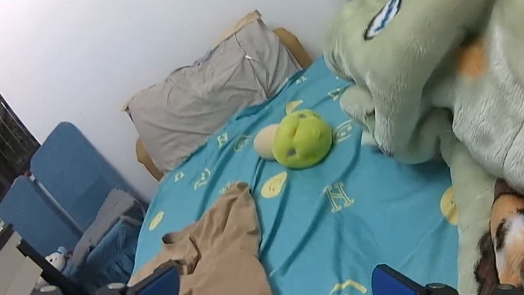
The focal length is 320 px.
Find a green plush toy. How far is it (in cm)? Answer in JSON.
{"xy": [302, 139], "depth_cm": 59.7}
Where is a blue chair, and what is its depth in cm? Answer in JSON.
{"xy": [60, 185], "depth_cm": 128.7}
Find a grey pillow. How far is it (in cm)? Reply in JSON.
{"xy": [208, 92], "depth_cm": 108.7}
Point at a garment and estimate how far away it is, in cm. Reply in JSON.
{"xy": [225, 269], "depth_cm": 45.4}
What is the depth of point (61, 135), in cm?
122.6
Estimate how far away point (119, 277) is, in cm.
115.5
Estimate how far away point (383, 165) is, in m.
0.482
